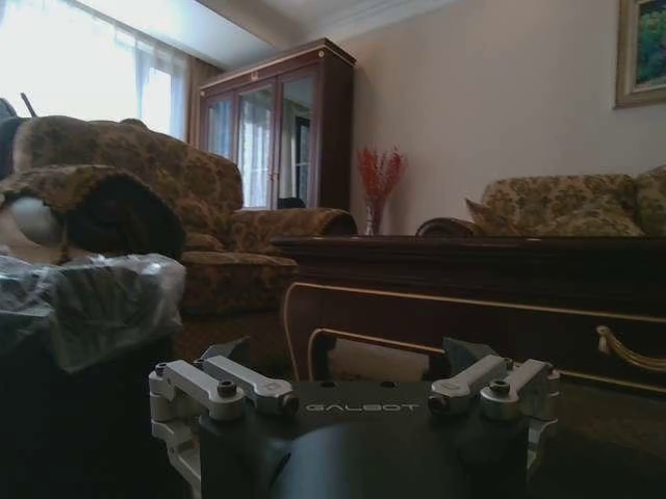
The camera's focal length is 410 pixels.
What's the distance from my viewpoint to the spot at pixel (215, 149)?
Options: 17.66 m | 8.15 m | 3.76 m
3.76 m
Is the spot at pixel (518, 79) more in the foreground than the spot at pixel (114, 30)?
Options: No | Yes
Yes
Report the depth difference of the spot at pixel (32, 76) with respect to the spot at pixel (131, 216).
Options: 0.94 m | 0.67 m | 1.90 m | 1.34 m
1.90 m
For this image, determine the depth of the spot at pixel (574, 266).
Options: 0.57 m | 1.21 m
0.57 m
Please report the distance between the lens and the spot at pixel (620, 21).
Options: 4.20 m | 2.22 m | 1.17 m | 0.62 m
2.22 m
